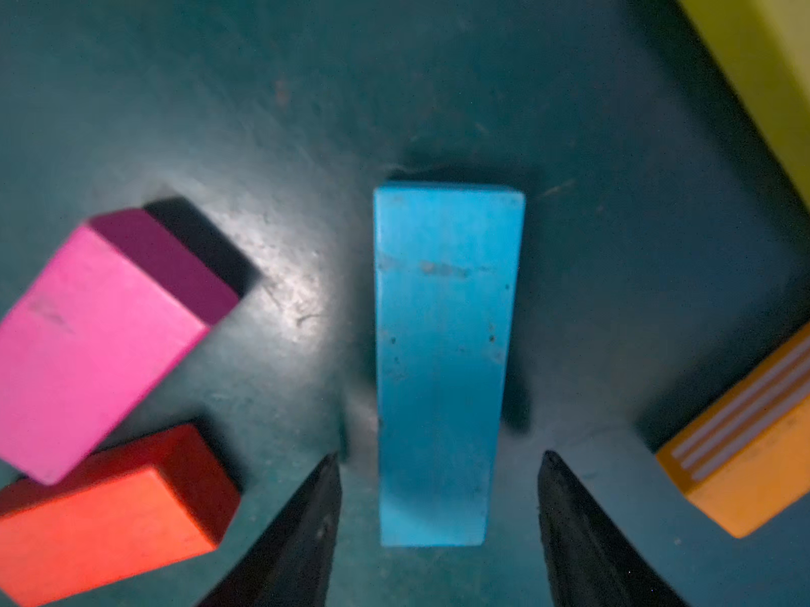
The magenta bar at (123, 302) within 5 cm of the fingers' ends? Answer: nope
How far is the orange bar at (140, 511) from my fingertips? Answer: About 7 cm.
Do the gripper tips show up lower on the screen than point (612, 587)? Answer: Nope.
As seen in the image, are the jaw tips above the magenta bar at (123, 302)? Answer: Nope.
